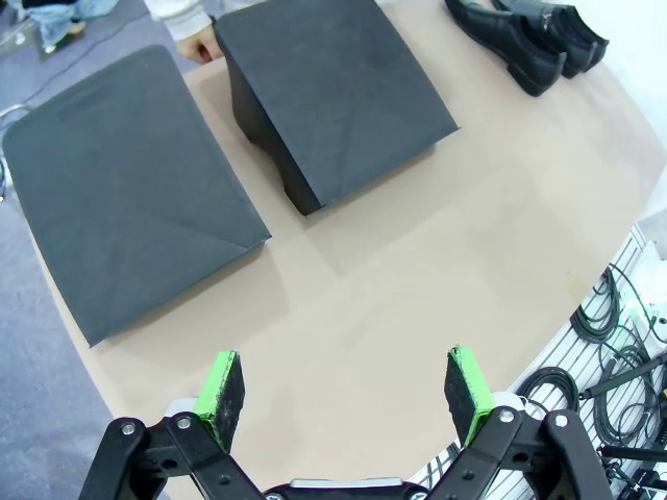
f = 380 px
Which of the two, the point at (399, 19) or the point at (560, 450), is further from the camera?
The point at (399, 19) is the more distant one.
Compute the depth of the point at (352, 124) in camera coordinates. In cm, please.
39.9 cm, roughly.
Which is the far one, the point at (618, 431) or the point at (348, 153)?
The farther one is the point at (618, 431).
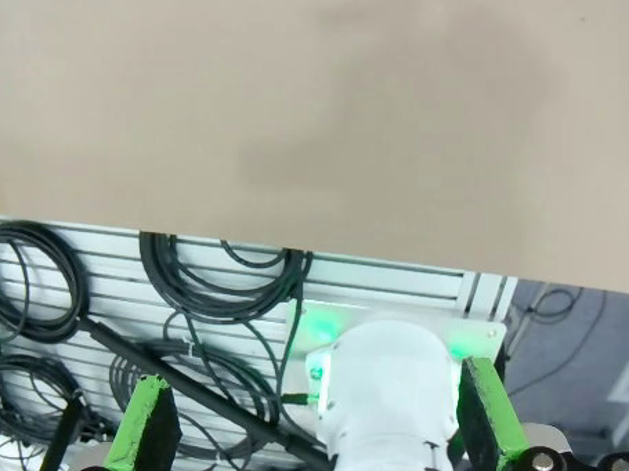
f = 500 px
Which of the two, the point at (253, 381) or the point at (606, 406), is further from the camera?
The point at (606, 406) is the more distant one.
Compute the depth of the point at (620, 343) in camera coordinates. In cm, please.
142.0 cm, roughly.
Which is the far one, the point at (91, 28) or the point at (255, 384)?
The farther one is the point at (255, 384).
